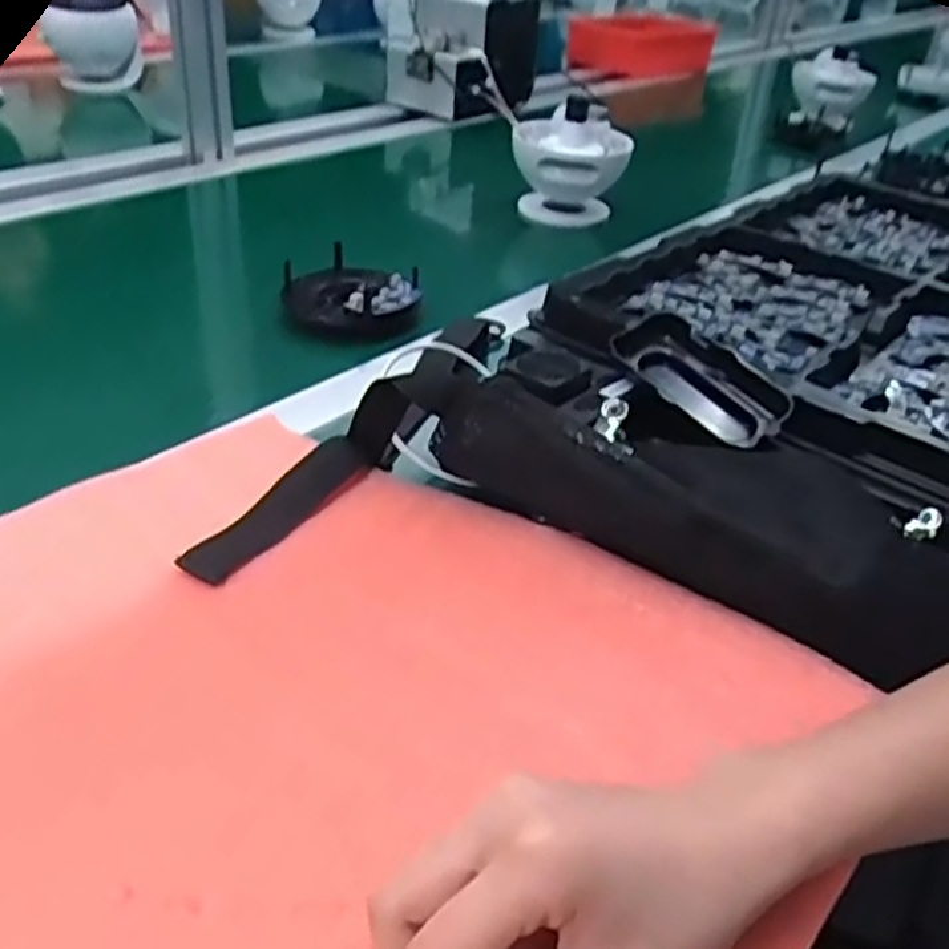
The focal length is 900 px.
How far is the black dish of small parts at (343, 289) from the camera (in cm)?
69.1
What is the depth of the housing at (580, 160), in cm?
94.3
